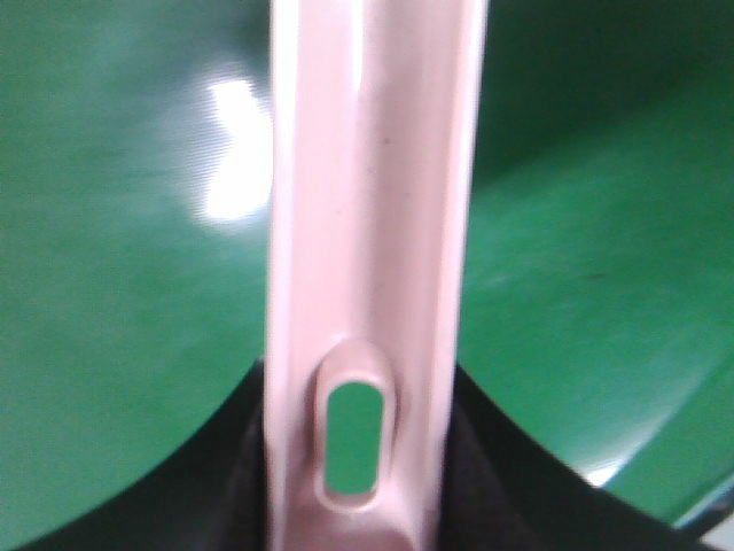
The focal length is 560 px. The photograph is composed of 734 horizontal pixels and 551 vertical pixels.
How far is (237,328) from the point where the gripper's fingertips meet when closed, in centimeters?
10.8

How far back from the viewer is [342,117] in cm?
10.7

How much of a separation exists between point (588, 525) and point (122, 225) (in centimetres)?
18.0

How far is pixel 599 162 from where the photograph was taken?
0.176m

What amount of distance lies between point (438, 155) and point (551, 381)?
0.155m

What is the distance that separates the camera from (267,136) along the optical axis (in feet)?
0.596

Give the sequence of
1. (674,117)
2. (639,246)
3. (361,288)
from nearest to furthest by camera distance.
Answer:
(361,288) → (674,117) → (639,246)

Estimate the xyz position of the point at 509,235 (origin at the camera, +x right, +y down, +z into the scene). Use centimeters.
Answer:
(5.3, -0.6, 19.2)

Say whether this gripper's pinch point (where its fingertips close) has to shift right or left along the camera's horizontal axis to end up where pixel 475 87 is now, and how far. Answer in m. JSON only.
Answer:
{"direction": "right", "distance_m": 0.019}

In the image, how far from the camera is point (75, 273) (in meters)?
0.212

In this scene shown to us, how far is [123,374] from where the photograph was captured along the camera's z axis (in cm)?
23.6

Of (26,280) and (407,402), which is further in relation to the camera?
(26,280)

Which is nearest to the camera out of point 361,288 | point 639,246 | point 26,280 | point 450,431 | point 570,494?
point 570,494

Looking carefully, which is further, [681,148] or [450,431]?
[681,148]

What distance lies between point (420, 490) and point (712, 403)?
7.59 inches

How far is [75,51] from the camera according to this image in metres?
0.175

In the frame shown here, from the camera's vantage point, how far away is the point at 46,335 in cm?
22.9

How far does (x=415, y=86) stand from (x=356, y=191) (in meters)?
0.022

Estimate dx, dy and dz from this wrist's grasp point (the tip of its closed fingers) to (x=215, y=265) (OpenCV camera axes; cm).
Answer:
(-5.1, -2.5, 8.6)

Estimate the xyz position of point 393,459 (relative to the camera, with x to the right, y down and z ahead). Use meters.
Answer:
(0.006, 0.029, 0.080)

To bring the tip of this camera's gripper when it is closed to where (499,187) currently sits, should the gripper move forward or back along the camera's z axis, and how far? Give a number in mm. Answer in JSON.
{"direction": "forward", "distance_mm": 63}

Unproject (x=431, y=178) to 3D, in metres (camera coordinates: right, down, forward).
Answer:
(0.013, -0.013, 0.096)

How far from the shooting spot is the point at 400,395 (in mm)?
103

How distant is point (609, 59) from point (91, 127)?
0.528ft

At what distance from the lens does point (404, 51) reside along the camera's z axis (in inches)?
3.98

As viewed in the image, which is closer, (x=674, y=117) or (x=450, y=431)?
(x=450, y=431)
